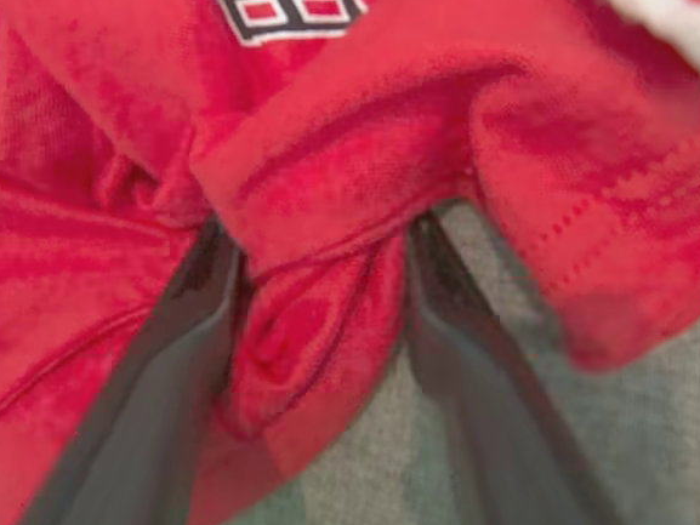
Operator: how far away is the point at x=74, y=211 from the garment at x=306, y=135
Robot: around 5.3 cm
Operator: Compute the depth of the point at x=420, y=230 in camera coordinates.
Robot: around 9.9 cm
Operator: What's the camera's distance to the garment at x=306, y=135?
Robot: around 8.2 cm
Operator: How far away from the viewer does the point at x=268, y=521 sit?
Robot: around 10.0 cm
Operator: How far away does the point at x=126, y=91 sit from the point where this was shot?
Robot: around 9.4 cm
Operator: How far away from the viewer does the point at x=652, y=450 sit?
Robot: around 8.9 cm
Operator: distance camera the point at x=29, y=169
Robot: around 10.4 cm
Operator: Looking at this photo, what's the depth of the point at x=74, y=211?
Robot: around 10.7 cm
